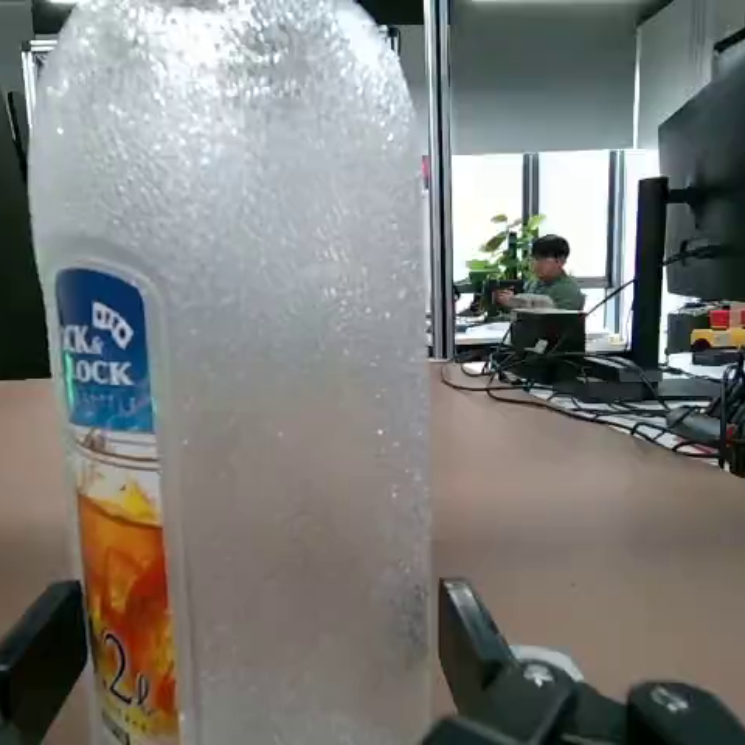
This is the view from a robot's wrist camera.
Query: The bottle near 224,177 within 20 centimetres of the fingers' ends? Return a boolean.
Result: True
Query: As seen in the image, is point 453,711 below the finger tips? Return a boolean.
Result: True
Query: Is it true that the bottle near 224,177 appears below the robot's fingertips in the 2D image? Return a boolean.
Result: False
